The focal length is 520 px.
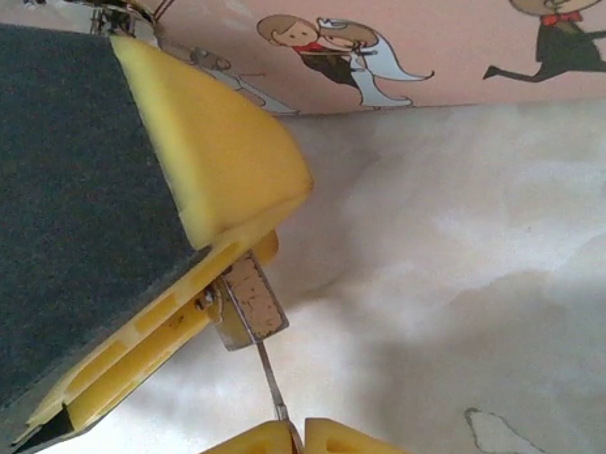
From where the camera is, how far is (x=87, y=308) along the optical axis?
6.1 cm

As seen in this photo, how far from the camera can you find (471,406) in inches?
3.80

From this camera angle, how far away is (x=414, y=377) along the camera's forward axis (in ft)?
0.347

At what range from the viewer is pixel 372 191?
12.7cm

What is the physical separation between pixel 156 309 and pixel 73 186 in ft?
0.071

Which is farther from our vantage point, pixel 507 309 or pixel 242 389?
pixel 242 389

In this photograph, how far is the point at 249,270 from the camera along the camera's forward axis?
0.328 feet

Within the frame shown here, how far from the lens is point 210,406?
142 millimetres

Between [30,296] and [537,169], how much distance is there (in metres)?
0.091

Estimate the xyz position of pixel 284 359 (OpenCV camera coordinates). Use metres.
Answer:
(-0.005, 0.034, 0.130)

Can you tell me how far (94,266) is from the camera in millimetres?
63

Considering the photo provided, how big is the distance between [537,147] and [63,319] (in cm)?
9.1

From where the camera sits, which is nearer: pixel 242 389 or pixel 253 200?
pixel 253 200

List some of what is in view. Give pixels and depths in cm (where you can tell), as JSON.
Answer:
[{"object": "padlock", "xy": [248, 302], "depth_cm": 9.9}, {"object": "key", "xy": [282, 412]}]

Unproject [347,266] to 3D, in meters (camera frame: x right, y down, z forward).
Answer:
(0.011, 0.010, 0.126)

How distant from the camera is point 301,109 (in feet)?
0.473

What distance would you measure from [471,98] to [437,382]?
6.0cm

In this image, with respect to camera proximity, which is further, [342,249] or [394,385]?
[342,249]
